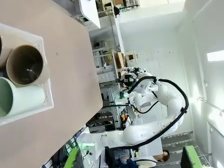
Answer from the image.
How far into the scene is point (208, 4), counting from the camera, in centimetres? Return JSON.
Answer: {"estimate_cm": 293.8}
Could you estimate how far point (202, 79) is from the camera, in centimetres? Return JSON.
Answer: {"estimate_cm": 383.0}
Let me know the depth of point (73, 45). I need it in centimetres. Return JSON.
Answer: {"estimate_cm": 95.4}
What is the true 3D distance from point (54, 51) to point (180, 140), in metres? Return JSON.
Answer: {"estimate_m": 4.918}
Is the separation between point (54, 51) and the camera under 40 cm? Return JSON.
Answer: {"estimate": false}
